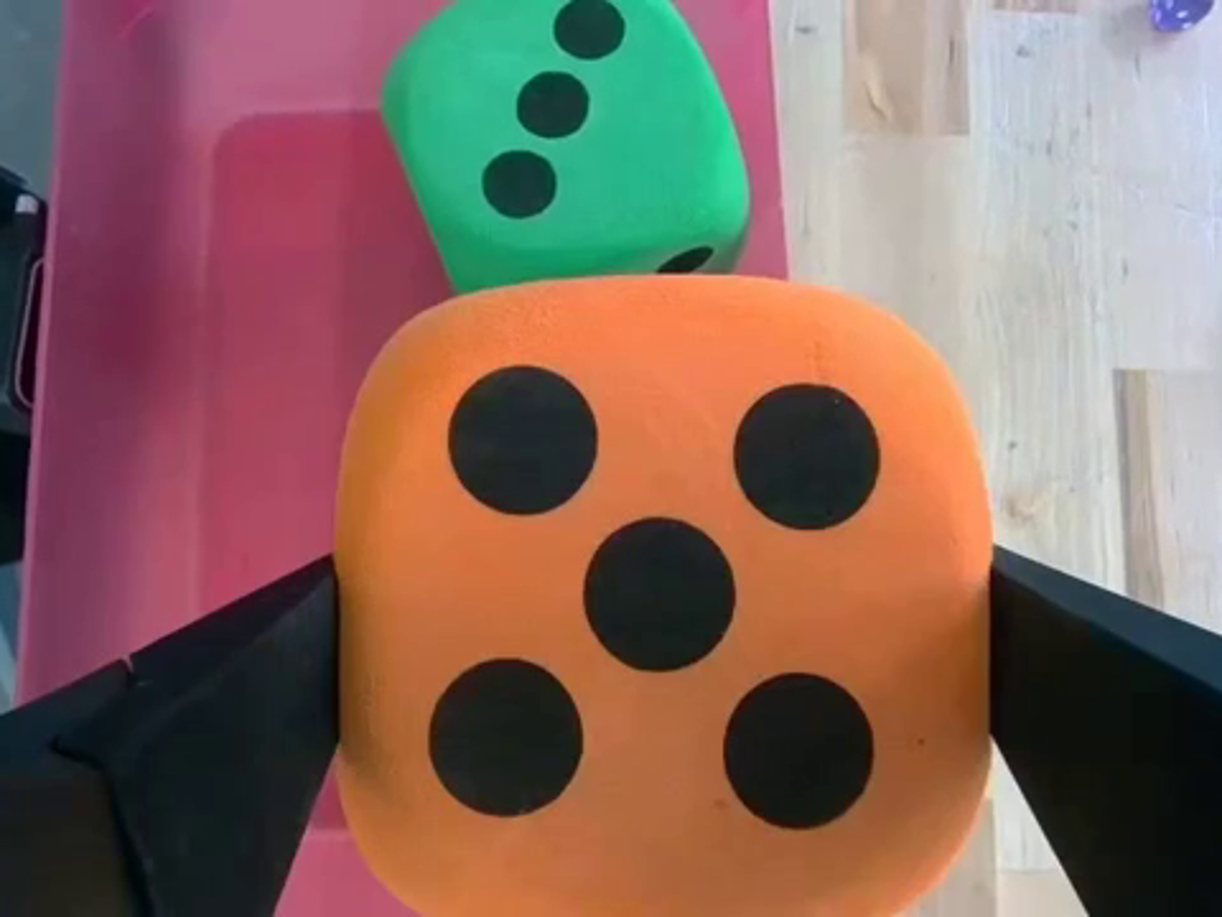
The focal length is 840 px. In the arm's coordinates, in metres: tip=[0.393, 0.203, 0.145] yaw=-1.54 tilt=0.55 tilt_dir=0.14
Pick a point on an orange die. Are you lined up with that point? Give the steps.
Orange die: at (660, 592)
Where the gripper would land: (677, 596)
Offset right in the image ≈ -0.002 m
Offset up in the image ≈ 0.000 m
Image right, in the arm's axes = (cos(yaw), sin(yaw)) = (cos(-1.54), sin(-1.54)) = (0.031, -1.000)
Image up, in the arm's axes = (-sin(yaw), cos(yaw)) = (1.000, 0.031)
Move = offset right × image right + offset up × image up = -0.002 × (0.031, -1.000) + 0.000 × (1.000, 0.031) = (0.000, 0.002) m
New position = tip + move = (0.393, 0.203) + (0.000, 0.002) = (0.393, 0.205) m
Distance to move = √(0.000² + 0.002²) = 0.002 m
Lined up (within 0.02 m)? 0.002 < 0.02, so yes
